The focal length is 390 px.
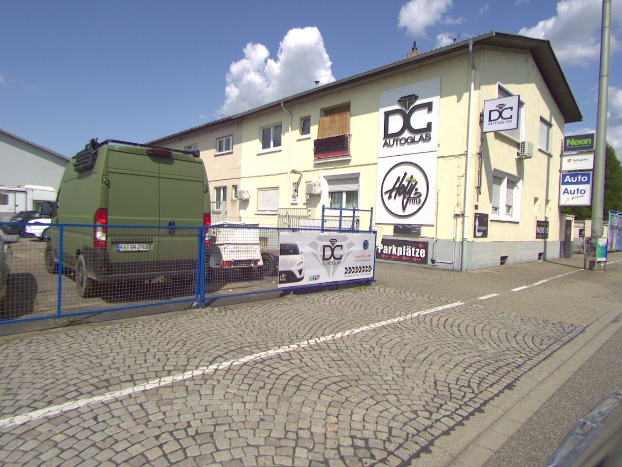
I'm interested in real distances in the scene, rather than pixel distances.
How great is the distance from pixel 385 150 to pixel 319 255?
344 inches

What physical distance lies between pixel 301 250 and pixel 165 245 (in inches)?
101

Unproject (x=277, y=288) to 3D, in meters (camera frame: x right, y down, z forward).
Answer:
(-0.63, 0.97, 7.10)

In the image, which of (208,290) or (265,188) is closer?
(208,290)

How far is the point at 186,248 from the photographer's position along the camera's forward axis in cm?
602

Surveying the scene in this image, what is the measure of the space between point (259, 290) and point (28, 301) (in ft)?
12.9

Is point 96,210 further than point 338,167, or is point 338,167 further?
point 338,167

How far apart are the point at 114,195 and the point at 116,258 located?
0.96 m

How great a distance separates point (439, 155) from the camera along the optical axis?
13.9 m

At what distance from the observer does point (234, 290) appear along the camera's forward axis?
7.59 metres

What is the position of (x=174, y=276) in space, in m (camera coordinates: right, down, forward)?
(-2.35, 0.71, 6.47)

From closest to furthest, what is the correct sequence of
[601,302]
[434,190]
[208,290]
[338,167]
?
[208,290], [601,302], [434,190], [338,167]

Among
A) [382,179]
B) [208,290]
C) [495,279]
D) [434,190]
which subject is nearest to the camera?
[208,290]

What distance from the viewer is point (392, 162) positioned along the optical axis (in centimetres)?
1518

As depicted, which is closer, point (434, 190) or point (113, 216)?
point (113, 216)

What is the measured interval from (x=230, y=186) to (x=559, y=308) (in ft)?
59.9

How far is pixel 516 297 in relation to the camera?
8892mm

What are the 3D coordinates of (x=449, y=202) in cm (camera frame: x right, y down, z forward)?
(477, -103, 1371)

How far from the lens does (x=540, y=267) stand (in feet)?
48.7

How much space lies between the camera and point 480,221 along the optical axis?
1336cm

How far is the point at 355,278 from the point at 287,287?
84.0 inches

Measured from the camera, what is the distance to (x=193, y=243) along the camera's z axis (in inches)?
253

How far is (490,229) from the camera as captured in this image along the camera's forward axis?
14027 mm
